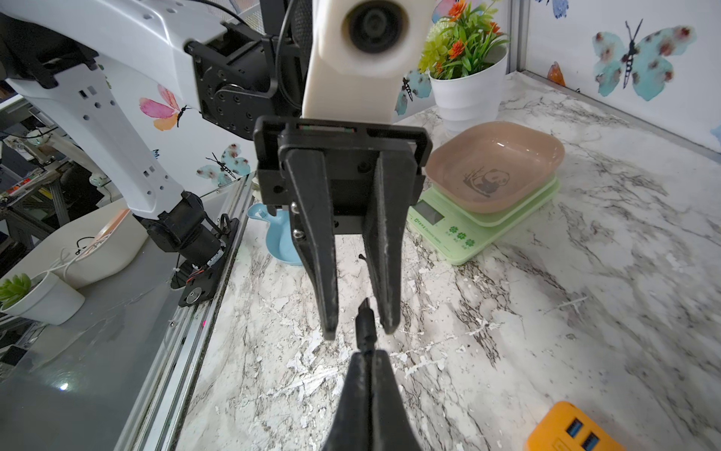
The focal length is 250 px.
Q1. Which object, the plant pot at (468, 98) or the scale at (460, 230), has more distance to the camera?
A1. The plant pot is the farther one.

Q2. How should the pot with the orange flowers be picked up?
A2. Grip the pot, keep it upright

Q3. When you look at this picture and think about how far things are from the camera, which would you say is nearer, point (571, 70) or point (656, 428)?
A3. Should be point (656, 428).

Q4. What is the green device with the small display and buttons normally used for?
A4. Weighing things

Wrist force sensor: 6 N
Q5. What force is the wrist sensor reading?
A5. The wrist force sensor reads 6 N.

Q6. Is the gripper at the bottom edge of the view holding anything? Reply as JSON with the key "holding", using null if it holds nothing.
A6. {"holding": null}

